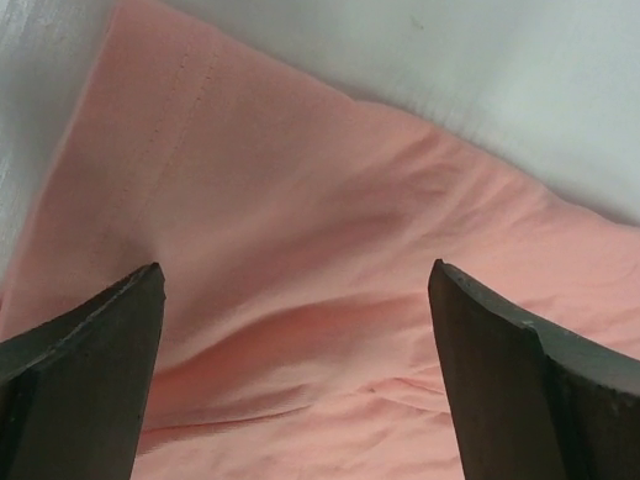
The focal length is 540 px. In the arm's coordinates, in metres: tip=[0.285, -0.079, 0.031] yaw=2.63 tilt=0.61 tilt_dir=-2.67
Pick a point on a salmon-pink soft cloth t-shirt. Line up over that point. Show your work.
Salmon-pink soft cloth t-shirt: at (294, 194)
Spot straight below the gripper: (271, 244)
Error right in the picture ≈ 0.007 m
Error up in the picture ≈ 0.016 m
Picture right, in the arm's axes = (cos(yaw), sin(yaw)) = (cos(2.63), sin(2.63)) = (-0.872, 0.490)
Picture up, in the arm's axes = (-sin(yaw), cos(yaw)) = (-0.490, -0.872)
Move = error right × picture right + error up × picture up = 0.007 × (-0.872, 0.490) + 0.016 × (-0.490, -0.872) = (-0.014, -0.011) m
New position = tip + move = (0.285, -0.079) + (-0.014, -0.011) = (0.271, -0.090) m
Length of the move = √((-0.014)² + (-0.011)²) = 0.018 m
Lined up already (within 0.02 m)? 0.018 < 0.02, so yes
